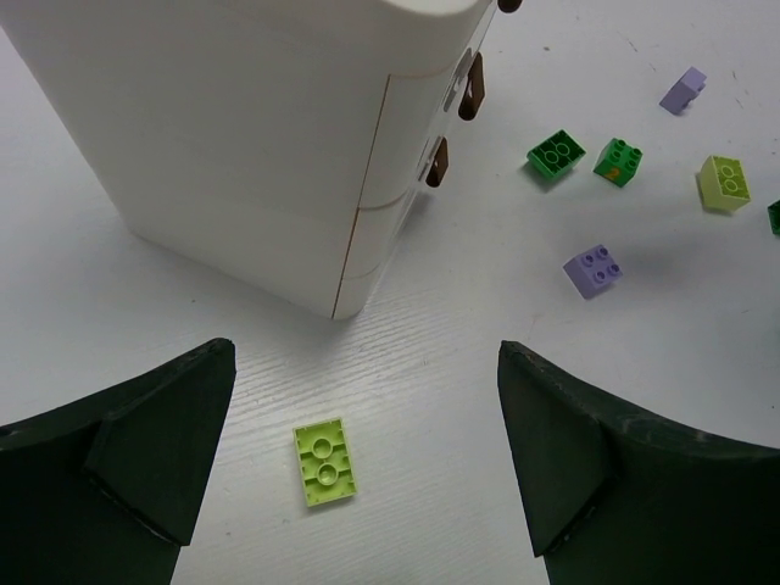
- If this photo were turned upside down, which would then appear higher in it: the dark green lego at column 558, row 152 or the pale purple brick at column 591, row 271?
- the pale purple brick
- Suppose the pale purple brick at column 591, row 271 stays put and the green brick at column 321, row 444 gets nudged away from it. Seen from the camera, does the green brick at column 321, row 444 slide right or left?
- left
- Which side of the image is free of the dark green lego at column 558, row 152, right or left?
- left
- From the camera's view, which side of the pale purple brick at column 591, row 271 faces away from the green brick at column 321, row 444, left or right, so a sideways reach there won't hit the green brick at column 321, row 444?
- right
